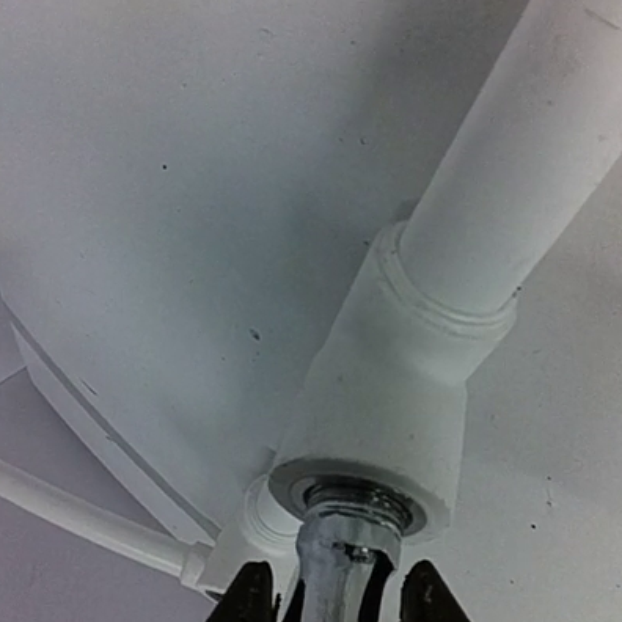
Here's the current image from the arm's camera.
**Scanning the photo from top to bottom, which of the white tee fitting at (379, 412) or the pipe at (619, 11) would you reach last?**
the white tee fitting

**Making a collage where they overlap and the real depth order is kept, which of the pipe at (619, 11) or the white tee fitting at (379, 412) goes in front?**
the pipe

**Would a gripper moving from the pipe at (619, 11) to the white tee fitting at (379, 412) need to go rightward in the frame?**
no

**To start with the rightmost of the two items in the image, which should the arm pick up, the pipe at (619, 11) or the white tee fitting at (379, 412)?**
the pipe

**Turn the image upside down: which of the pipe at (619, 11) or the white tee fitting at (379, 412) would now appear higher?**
the white tee fitting

